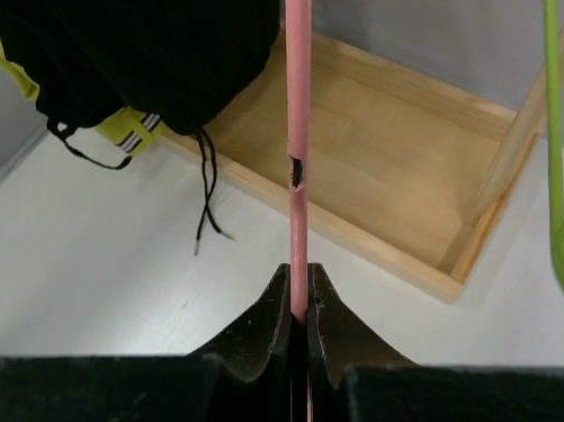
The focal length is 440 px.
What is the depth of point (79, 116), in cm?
42.7
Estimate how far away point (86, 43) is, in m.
0.317
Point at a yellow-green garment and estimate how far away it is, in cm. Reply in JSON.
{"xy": [131, 128], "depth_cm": 54.2}
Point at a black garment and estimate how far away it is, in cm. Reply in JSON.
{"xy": [159, 26], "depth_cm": 33.6}
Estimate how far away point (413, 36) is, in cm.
60.0
